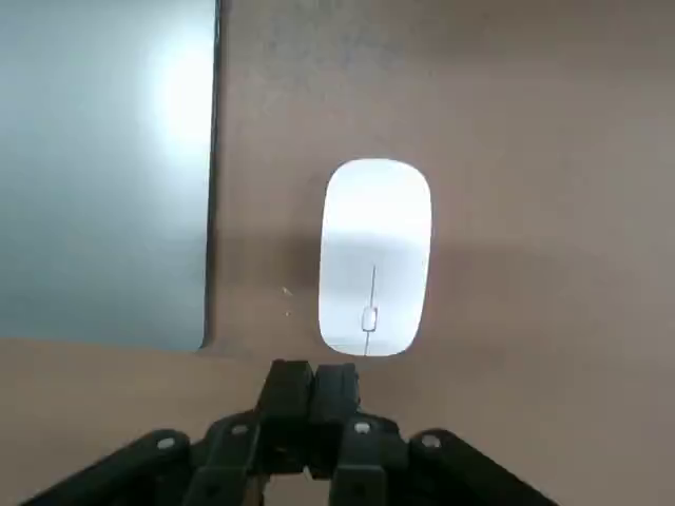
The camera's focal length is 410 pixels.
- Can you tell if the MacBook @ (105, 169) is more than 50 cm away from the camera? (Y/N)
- N.
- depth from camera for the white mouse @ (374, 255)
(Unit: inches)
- 8.7 in, roughly.
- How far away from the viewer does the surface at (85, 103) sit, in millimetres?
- Roughly 213 mm.
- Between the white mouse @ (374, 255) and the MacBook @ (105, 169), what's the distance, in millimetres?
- Roughly 153 mm in a straight line.
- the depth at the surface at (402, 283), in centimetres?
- Its depth is about 22.5 cm.
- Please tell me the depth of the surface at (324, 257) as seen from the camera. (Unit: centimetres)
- Depth: 22.1 cm.
